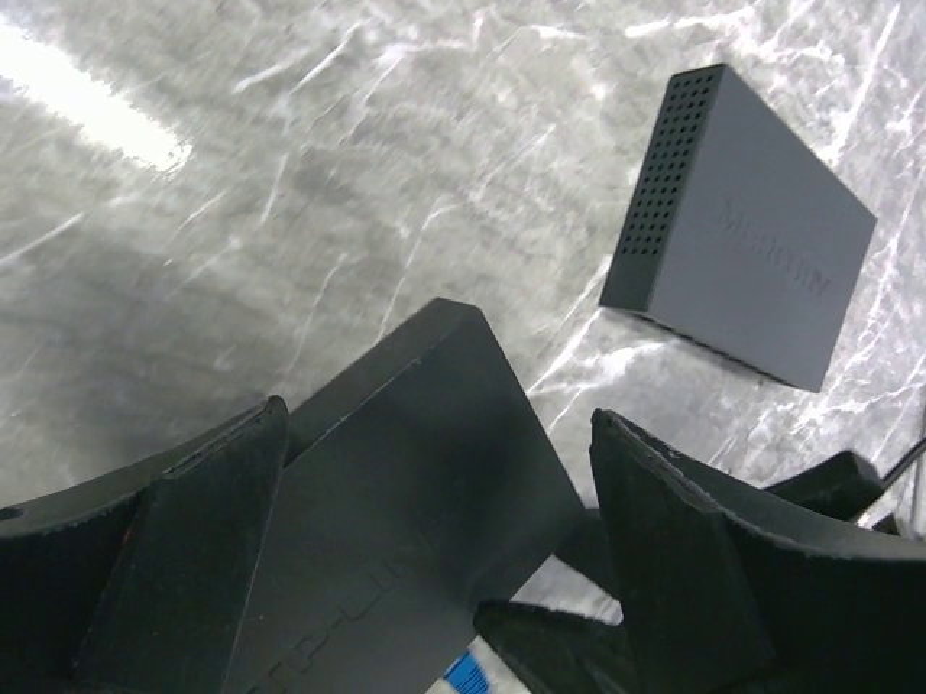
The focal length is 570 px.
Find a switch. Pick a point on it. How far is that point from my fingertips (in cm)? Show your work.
Where the fingertips would meet: at (438, 418), depth ≈ 14.9 cm
Switch: at (738, 275), depth ≈ 24.1 cm
Ahead = object depth - fingertip depth = 24.1 - 14.9 = 9.2 cm
Right of the fingertips ≈ 12.5 cm
Down from the fingertips ≈ -5.0 cm
Straight-line distance = √(ahead² + right² + down²) = √(9.2² + 12.5² + (-5.0)²) = 16.3 cm
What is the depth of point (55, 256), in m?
0.132
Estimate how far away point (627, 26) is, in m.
0.213
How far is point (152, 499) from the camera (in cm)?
8.5
